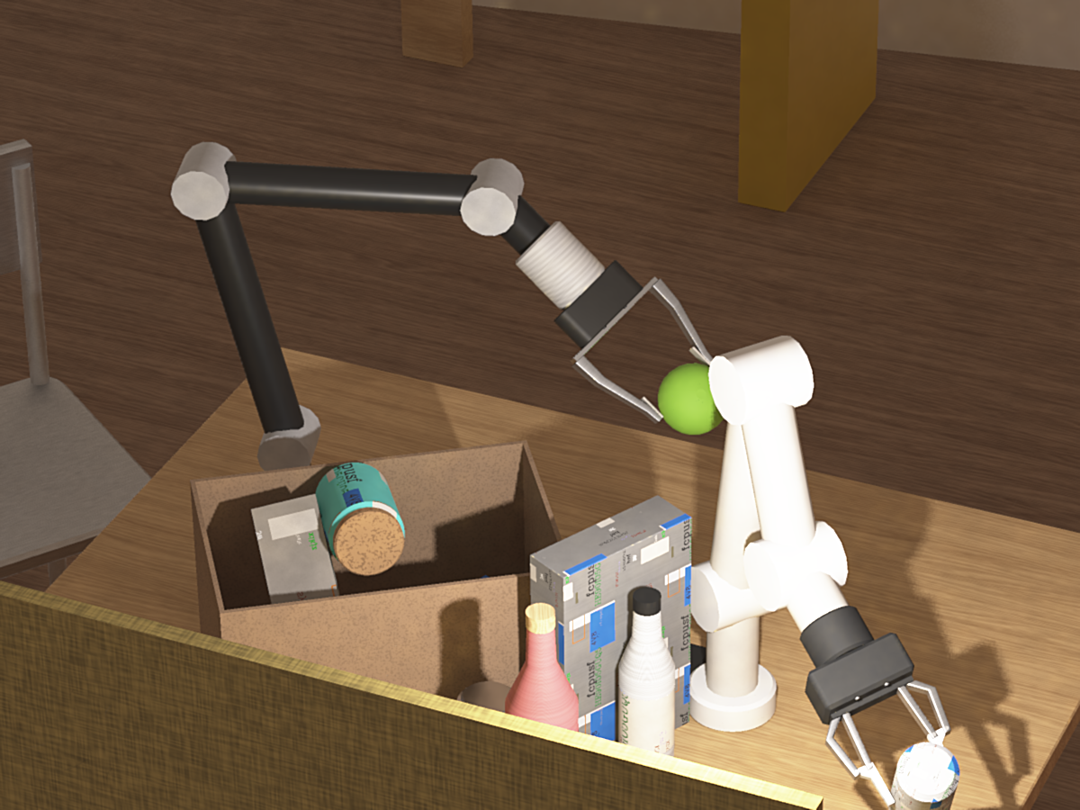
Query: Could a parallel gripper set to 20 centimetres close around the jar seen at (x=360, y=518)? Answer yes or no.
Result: yes
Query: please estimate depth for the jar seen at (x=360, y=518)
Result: 440 centimetres
